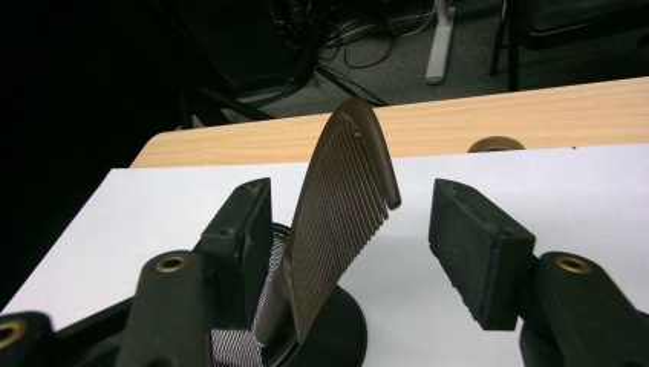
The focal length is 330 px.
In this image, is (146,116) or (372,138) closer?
(372,138)

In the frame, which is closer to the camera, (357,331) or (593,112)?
(357,331)

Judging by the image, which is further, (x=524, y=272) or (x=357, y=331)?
(x=357, y=331)

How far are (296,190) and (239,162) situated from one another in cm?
13.8

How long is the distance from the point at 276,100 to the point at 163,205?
4.378 feet

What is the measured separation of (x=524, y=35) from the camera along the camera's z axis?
0.724 metres

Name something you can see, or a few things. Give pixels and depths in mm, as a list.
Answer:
- comb (337,222): 100 mm

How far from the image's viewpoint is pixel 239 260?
0.231ft

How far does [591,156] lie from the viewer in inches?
9.57

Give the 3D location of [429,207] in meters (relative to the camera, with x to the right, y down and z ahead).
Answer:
(0.087, 0.020, 0.273)

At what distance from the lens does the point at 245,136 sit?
477 millimetres

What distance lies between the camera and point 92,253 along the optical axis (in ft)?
1.355

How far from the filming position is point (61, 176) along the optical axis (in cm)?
110.2

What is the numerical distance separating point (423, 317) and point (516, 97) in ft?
0.804

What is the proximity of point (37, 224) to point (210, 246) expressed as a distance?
1.305 meters

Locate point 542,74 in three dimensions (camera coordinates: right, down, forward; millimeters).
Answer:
(779, -387, 1176)

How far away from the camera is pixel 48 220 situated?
3.476 ft

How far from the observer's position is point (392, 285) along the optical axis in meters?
0.246
